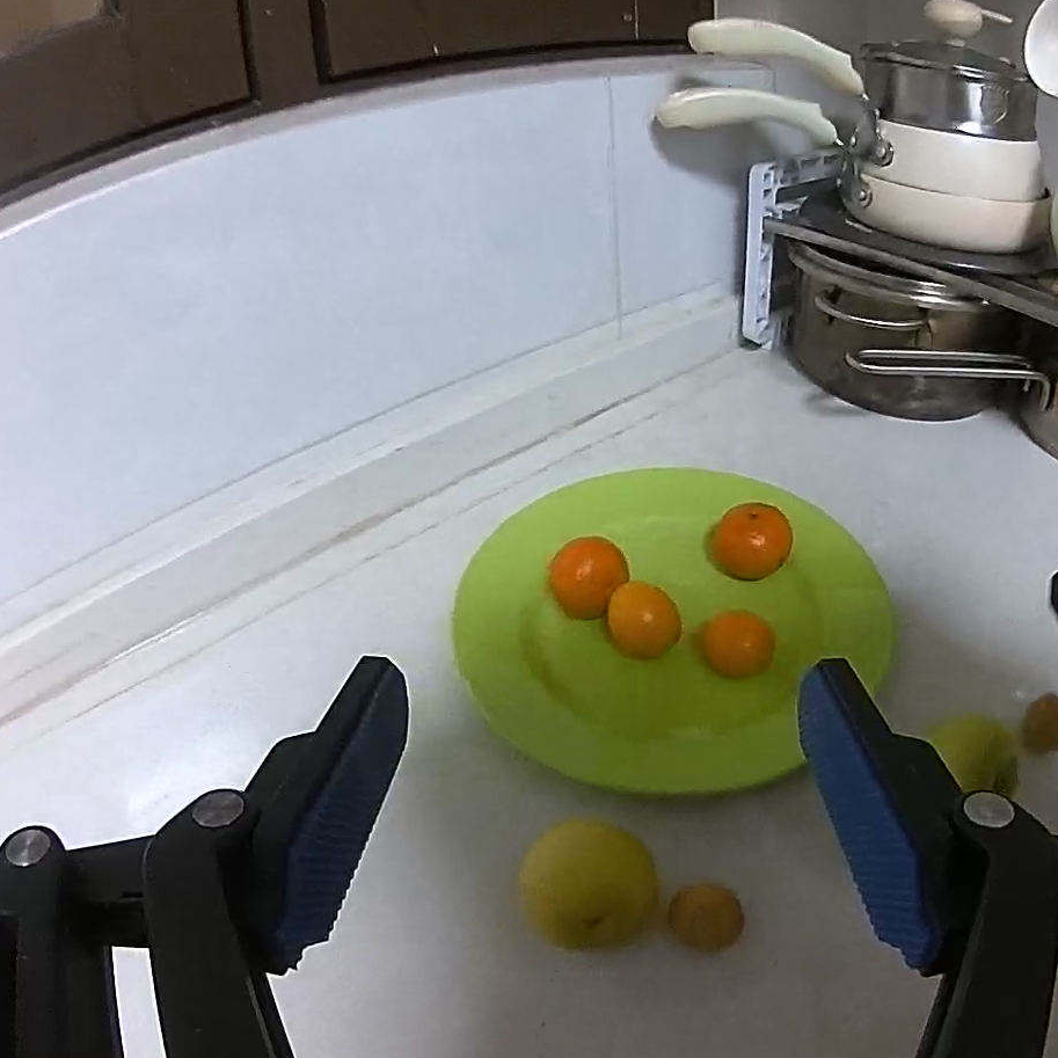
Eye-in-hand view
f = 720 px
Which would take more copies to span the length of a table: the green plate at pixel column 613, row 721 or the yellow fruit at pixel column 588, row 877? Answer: The yellow fruit.
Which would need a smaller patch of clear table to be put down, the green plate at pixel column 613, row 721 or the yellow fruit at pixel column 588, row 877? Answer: The yellow fruit.
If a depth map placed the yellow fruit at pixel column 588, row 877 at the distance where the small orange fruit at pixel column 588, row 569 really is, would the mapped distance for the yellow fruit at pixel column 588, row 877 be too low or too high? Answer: Too high.
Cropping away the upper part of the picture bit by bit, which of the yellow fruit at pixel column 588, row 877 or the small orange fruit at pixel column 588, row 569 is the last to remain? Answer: The yellow fruit.
